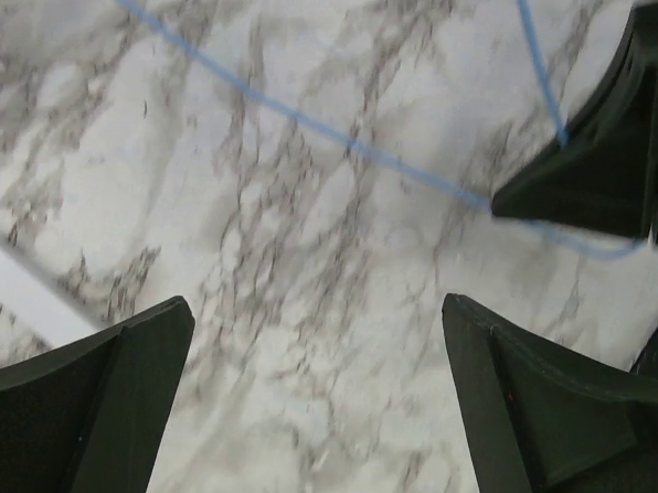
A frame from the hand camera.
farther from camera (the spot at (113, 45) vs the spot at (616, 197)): the spot at (113, 45)
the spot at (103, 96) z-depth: 34 centimeters
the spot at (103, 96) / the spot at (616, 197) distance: 35 centimeters
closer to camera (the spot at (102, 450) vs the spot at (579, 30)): the spot at (102, 450)
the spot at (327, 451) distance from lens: 34 centimeters
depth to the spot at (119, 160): 34 centimeters
